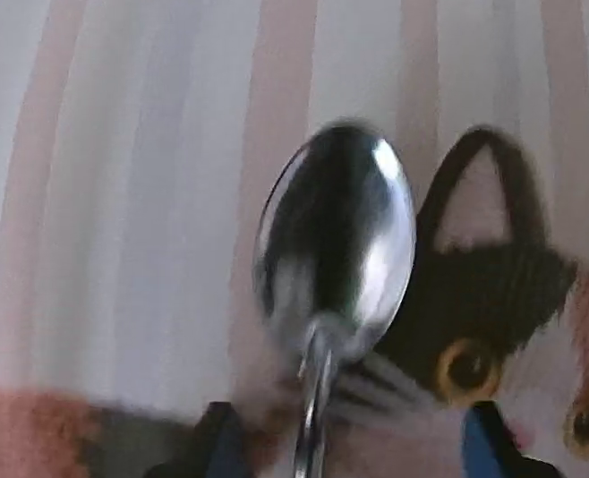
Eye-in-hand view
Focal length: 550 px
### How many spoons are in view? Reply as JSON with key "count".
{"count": 1}

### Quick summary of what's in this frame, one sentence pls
A shiny metal spoon over a striped cloth with a cartoon cat print, with gripper fingertips at the bottom edge.

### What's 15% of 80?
12

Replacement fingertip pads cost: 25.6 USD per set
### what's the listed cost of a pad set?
25.6 USD per set

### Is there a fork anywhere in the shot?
No, there's no fork in view.

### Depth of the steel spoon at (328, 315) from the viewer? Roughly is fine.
5 inches

